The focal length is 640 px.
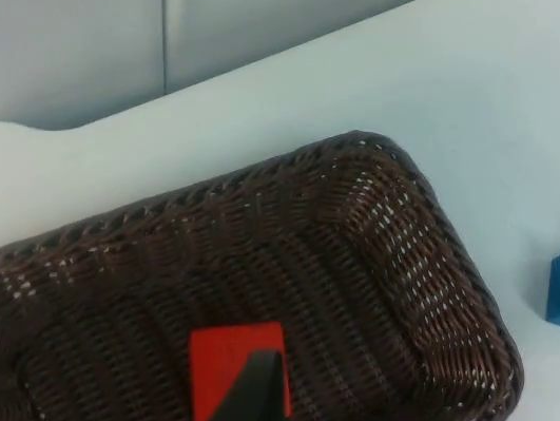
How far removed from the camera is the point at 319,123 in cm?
48.4

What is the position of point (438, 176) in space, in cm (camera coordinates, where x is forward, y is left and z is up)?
(48.3, -11.9, 2.5)

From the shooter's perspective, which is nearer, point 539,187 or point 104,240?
point 104,240

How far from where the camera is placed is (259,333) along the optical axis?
0.347m

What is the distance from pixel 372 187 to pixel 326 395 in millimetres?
133

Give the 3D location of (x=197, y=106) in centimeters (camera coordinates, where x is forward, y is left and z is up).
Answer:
(47.1, 5.9, 7.6)

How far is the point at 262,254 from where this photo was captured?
0.424m

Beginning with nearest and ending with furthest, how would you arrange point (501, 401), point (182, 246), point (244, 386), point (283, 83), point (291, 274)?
1. point (244, 386)
2. point (501, 401)
3. point (182, 246)
4. point (291, 274)
5. point (283, 83)

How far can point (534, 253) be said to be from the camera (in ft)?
1.547

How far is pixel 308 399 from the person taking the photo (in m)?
0.393

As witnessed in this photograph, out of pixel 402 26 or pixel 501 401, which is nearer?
pixel 501 401

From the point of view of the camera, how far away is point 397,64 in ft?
1.689

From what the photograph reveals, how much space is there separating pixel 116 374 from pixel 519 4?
445 mm

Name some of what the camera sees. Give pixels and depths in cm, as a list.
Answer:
- red cube (214, 366): 33.8 cm

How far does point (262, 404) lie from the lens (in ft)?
0.367

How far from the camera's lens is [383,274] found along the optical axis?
42.4 cm

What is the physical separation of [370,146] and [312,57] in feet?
0.435

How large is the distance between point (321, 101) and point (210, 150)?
95 mm
